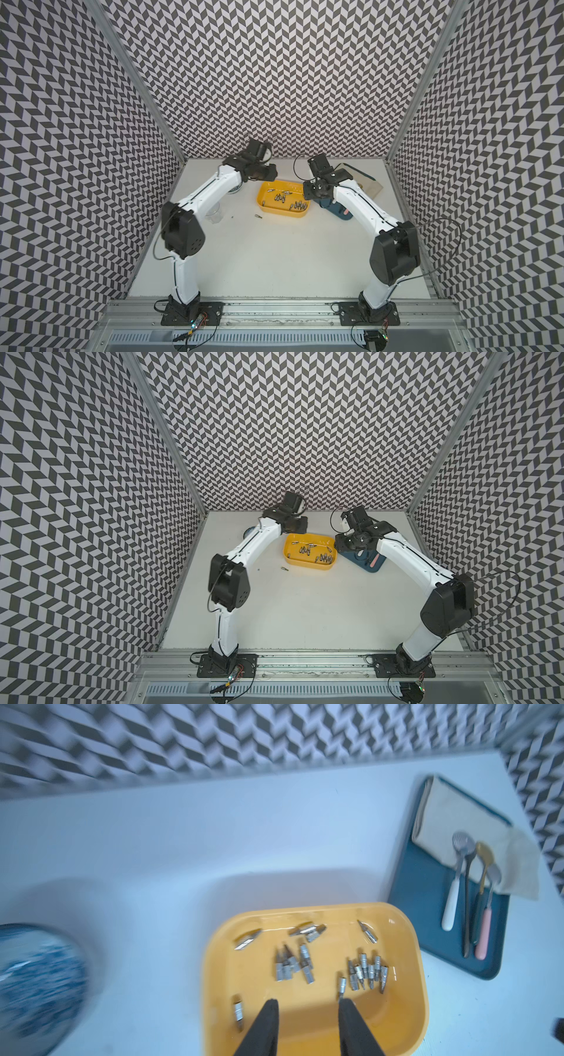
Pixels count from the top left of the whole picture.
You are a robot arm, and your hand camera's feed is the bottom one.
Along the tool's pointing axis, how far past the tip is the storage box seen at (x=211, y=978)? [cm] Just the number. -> 8.2
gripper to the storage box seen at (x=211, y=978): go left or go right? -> left
